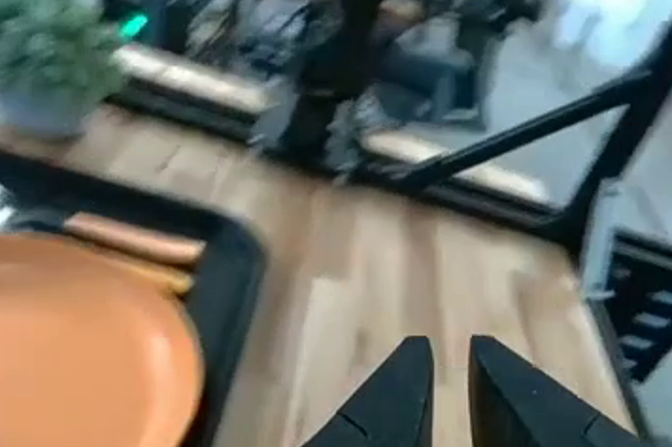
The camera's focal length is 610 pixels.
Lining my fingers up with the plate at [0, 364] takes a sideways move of 27.1cm to the left.
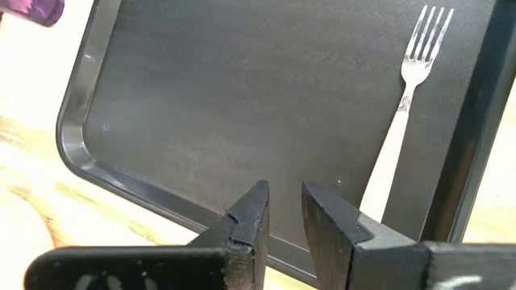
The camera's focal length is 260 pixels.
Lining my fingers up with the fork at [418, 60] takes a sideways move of 13.0cm to the right.
